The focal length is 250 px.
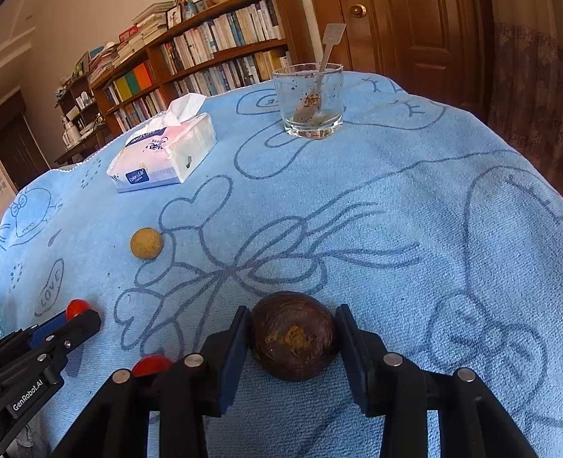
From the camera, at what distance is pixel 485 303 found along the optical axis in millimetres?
94

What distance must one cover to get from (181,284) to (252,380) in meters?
0.08

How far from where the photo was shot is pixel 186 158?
0.25m

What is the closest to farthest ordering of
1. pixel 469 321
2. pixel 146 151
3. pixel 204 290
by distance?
1. pixel 469 321
2. pixel 204 290
3. pixel 146 151

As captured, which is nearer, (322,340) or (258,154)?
(322,340)

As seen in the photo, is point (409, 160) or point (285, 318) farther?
point (409, 160)

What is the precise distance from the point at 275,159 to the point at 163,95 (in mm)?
1468

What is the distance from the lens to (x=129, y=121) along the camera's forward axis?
61.49 inches

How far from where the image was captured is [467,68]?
73.3 centimetres

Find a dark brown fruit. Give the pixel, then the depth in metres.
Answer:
(294, 336), 0.097 metres

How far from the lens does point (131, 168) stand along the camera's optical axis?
0.820 ft

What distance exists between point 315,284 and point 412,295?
5.4 cm

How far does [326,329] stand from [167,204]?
195 millimetres

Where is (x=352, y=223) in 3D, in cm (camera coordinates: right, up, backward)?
(4.6, 0.4, -16.0)

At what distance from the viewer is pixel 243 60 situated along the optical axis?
1.02 m

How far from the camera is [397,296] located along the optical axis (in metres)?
0.12

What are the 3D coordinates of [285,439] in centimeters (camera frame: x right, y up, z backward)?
(0.0, -9.2, -8.3)

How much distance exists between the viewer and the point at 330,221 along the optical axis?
16.7 centimetres
